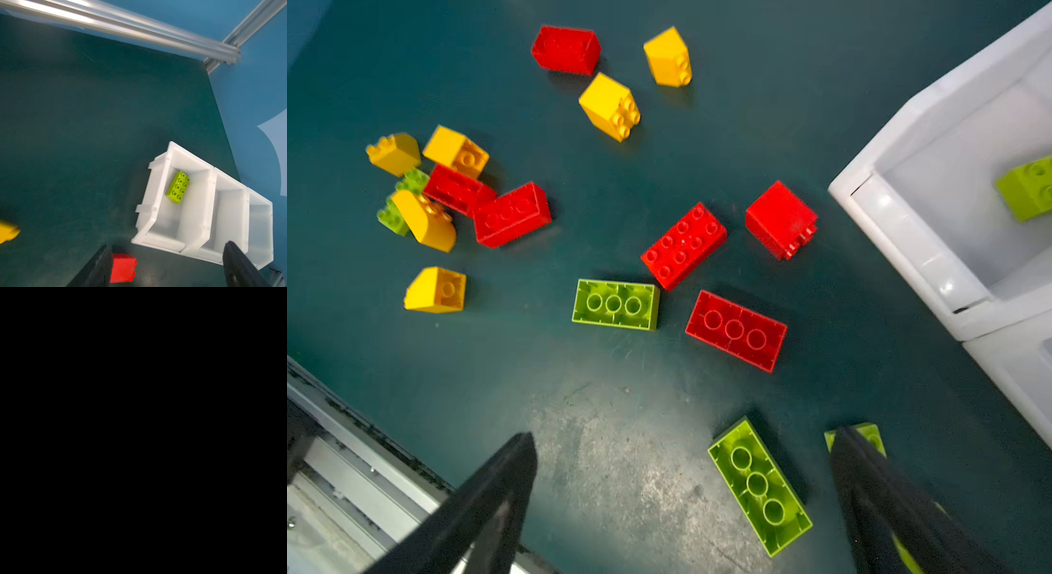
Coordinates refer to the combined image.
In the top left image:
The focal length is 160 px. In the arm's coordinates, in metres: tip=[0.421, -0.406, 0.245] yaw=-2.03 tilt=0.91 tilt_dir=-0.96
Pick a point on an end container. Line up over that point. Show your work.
End container: at (193, 159)
Where the gripper would land: (93, 222)
Gap right in the image ~ 0.159 m
Gap up in the image ~ 0.110 m
Image right, in the arm's axes = (cos(yaw), sin(yaw)) = (cos(-2.03), sin(-2.03)) = (-0.443, -0.896)
Image up, in the arm's axes = (-sin(yaw), cos(yaw)) = (0.896, -0.443)
Move = gap right * image right + gap up * image up = 0.159 * (-0.443, -0.896) + 0.110 * (0.896, -0.443) = (0.028, -0.191) m
New position = tip + move = (0.421, -0.406) + (0.028, -0.191) = (0.449, -0.597) m
Length of the move = sqrt(0.028**2 + (-0.191)**2) = 0.193 m
Already lined up (within 0.02 m)? 0.193 >= 0.02, so no
